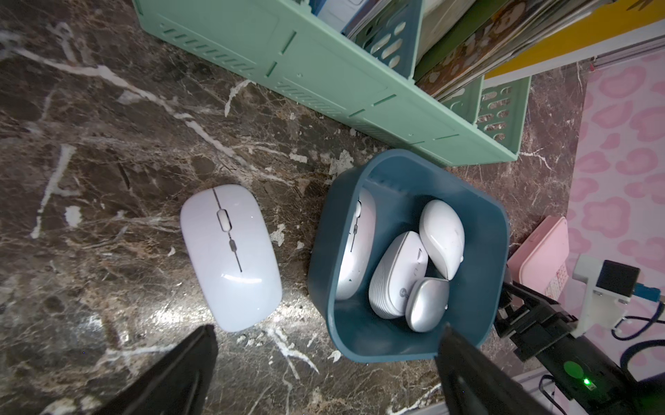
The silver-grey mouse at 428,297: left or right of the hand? right
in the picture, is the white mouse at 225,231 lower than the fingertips no
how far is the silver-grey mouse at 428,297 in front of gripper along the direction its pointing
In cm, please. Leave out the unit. 11.7
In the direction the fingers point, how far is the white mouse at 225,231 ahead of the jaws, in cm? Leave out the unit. 8.1
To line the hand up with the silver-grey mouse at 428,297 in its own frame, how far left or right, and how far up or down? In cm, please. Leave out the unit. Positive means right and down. [11.0, 10.3]
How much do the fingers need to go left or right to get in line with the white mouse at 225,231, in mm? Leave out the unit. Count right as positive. -72
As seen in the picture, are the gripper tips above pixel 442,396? yes
